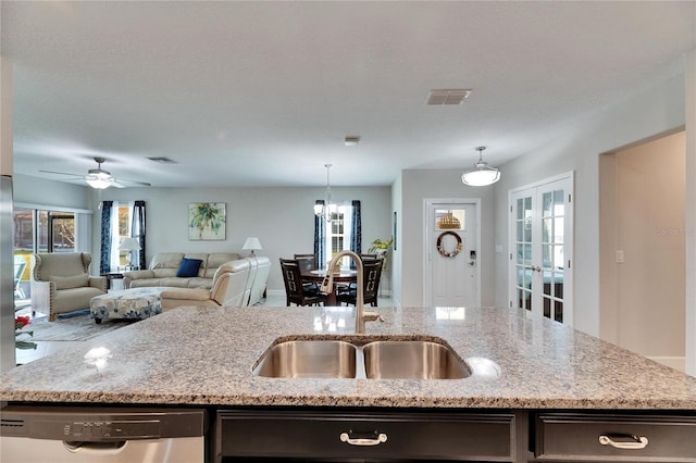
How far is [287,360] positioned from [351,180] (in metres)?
5.73

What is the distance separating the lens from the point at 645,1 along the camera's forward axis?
1613mm

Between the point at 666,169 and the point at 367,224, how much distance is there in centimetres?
528

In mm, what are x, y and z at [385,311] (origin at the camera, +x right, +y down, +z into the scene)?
(216, 460, 1985)

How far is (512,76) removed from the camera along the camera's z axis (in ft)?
7.77

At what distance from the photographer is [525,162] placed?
461 cm

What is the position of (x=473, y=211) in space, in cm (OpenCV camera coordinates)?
(205, -33, 563)

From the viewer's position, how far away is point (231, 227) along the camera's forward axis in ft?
25.9

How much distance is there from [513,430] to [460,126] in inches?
120

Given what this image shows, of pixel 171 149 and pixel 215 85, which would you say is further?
pixel 171 149

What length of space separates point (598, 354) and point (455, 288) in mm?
4514

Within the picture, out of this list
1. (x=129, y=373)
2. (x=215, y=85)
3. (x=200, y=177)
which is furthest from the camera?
(x=200, y=177)

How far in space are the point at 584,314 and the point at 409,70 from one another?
2.90 meters

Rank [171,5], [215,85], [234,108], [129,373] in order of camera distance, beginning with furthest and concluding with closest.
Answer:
[234,108] → [215,85] → [171,5] → [129,373]

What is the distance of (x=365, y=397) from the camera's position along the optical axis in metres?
0.93

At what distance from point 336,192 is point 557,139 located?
476 centimetres

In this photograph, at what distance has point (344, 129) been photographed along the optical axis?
11.6ft

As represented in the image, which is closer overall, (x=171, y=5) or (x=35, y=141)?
(x=171, y=5)

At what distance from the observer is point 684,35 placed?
6.23 feet

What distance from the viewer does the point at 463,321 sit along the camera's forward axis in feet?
5.70

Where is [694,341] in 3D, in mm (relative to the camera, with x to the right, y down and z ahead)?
(2094, 667, 2084)

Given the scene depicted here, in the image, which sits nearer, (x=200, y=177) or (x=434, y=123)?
(x=434, y=123)

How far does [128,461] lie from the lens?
0.94 m
